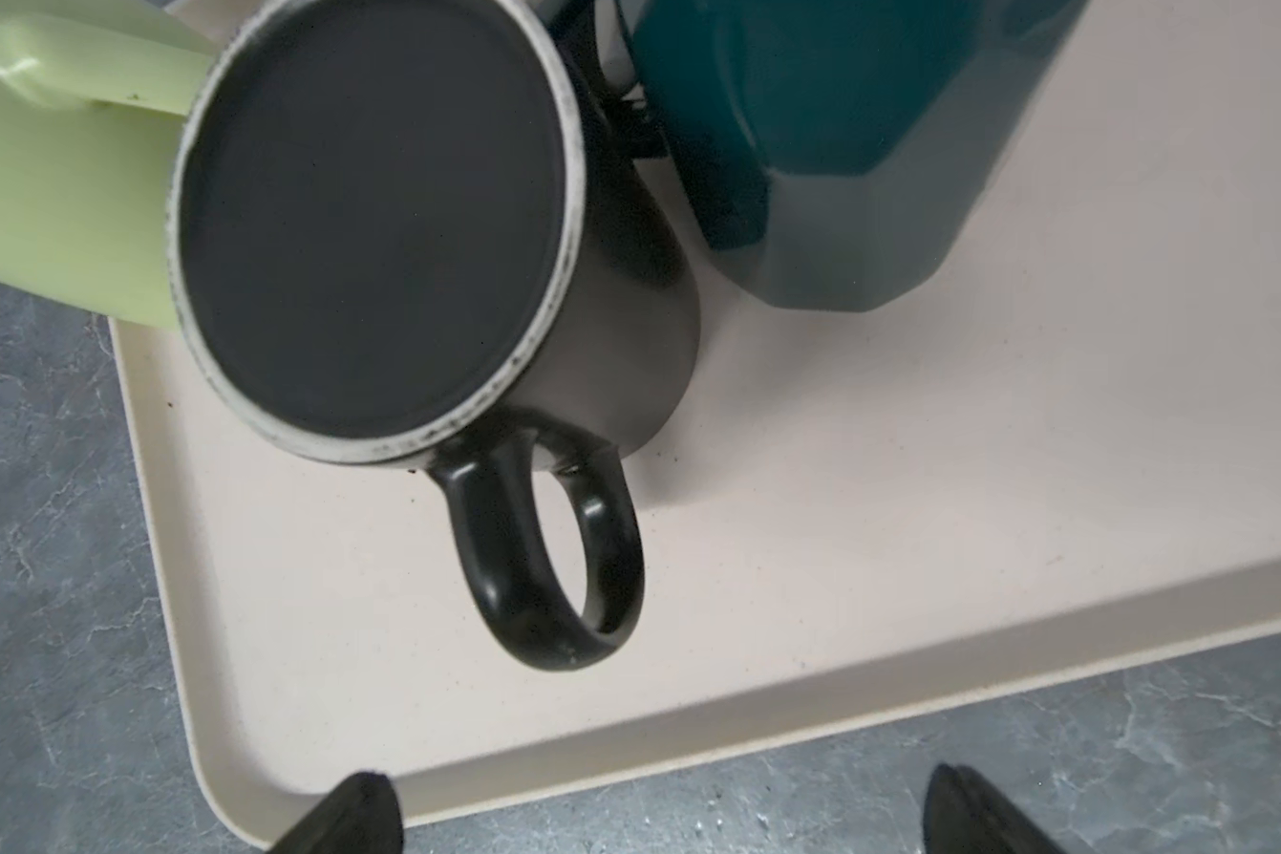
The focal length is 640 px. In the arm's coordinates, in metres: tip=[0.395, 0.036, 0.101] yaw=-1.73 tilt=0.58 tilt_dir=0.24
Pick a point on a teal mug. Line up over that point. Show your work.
Teal mug: at (834, 63)
Spot straight below the gripper: (741, 652)
Gap right in the picture ≈ 0.025 m
Gap up in the picture ≈ 0.096 m
Picture right, in the arm's axes = (cos(yaw), sin(yaw)) = (cos(-1.73), sin(-1.73)) = (-0.159, -0.987)
Picture up, in the arm's axes = (-sin(yaw), cos(yaw)) = (0.987, -0.159)
Move = gap right * picture right + gap up * picture up = 0.025 * (-0.159, -0.987) + 0.096 * (0.987, -0.159) = (0.091, -0.040) m
Target = tip + move = (0.395, 0.036) + (0.091, -0.040) = (0.486, -0.004) m
Distance to move = sqrt(0.091^2 + (-0.040)^2) = 0.099 m
Lined up already (within 0.02 m)? 0.099 >= 0.02, so no
